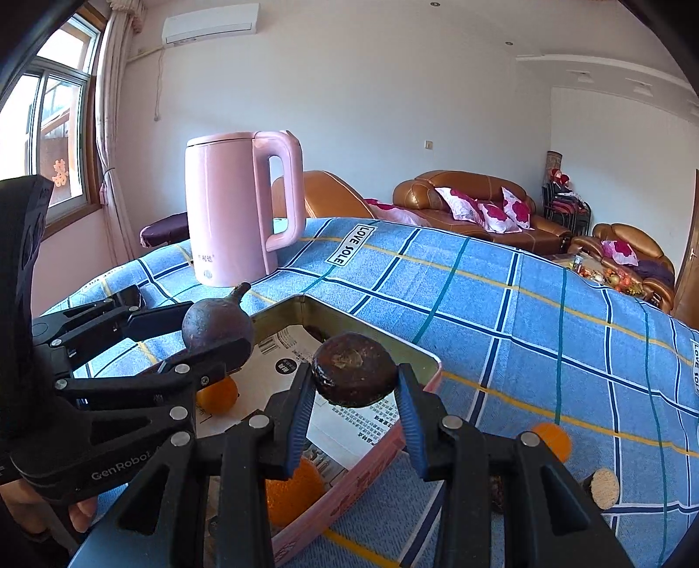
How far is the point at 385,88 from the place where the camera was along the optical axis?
189.1 cm

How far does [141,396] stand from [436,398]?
11.5 centimetres

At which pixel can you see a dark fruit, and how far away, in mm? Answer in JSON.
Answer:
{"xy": [354, 368], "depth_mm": 107}

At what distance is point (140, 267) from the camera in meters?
0.34

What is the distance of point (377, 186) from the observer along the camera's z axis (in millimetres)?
2344

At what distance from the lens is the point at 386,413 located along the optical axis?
18.3 cm

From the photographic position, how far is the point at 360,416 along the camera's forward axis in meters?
0.18

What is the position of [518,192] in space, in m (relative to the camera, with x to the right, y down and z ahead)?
(2.020, -1.325, 2.614)

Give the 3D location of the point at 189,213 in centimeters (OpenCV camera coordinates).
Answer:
(-23.6, -12.7, 32.1)

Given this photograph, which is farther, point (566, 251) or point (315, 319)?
point (566, 251)

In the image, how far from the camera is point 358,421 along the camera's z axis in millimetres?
178

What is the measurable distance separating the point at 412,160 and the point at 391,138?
0.32 meters

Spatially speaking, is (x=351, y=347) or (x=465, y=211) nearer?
(x=351, y=347)

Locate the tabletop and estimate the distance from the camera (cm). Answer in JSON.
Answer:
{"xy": [524, 314], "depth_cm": 26.3}

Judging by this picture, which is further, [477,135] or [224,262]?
[477,135]

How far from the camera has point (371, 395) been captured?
0.338 feet

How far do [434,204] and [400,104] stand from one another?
3.477 ft

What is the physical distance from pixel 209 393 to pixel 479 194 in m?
2.88

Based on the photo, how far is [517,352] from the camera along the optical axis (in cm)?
22.9

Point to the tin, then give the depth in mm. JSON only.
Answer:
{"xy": [431, 364], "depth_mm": 174}
